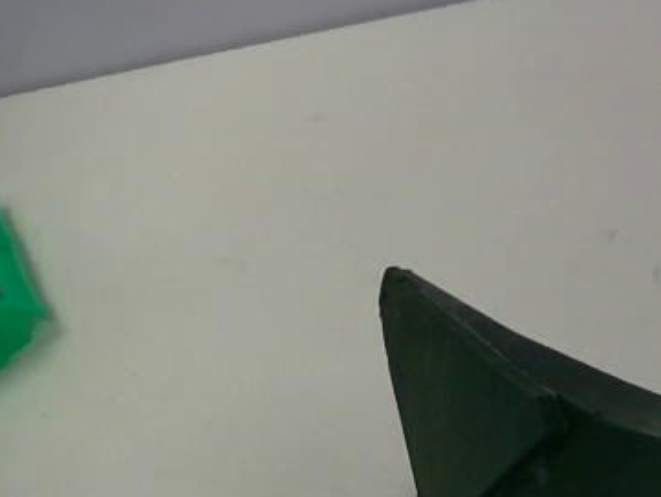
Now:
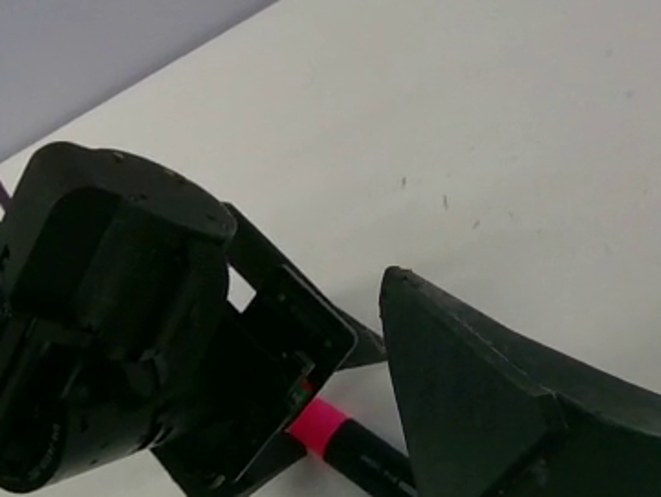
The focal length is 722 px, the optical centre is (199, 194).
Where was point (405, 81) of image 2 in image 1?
[645, 126]
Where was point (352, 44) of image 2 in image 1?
[592, 66]
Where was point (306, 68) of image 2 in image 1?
[530, 74]
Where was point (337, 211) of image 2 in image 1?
[524, 238]
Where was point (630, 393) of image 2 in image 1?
on the gripper
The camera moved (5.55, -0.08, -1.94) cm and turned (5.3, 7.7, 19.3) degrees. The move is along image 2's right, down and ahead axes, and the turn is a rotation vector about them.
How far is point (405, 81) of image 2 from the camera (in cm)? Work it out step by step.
Match in image 1: (645, 126)
Lens distortion: too large to triangulate
Depth by eye ~ 53.9 cm
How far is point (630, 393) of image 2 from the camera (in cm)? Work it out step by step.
Match in image 1: it moves with the camera, so can't triangulate
Depth by eye ~ 8.4 cm
